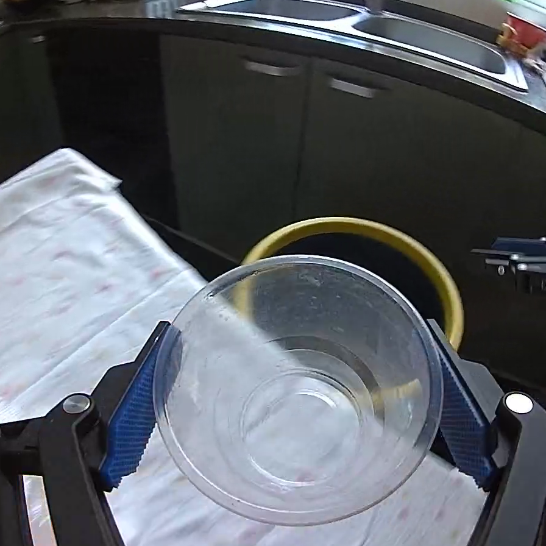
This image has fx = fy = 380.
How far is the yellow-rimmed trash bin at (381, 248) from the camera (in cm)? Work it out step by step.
Real size: about 21.8 cm
Opposite edges: (278, 229), (461, 303)
Size in the image = sqrt((461 - 278)^2 + (303 - 229)^2) = 197 px
Depth = focal length * real size / size in the image = 380 * 21.8 / 197 = 42.1 cm
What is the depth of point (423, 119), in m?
0.620
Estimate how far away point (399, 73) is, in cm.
58.6
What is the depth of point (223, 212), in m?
1.048
